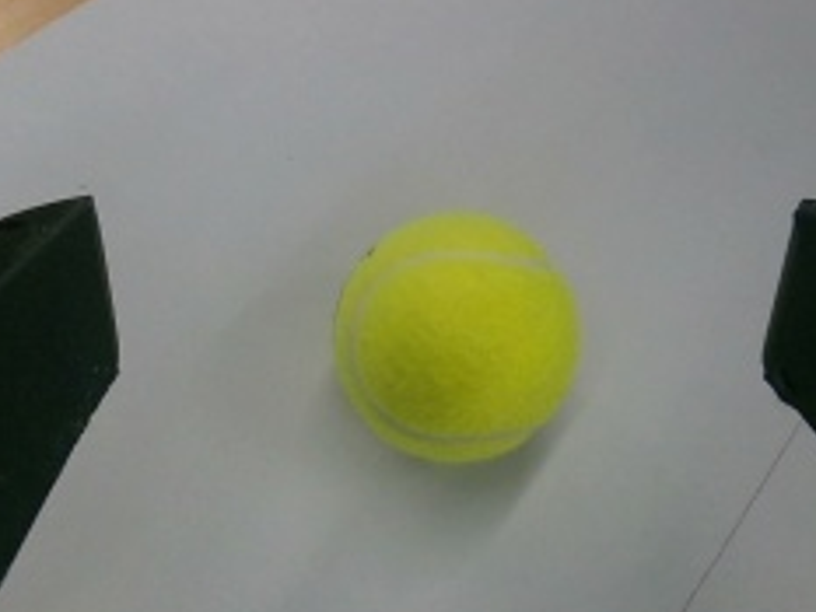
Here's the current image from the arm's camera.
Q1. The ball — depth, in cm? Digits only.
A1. 17.9

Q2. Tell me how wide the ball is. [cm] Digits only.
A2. 6.3

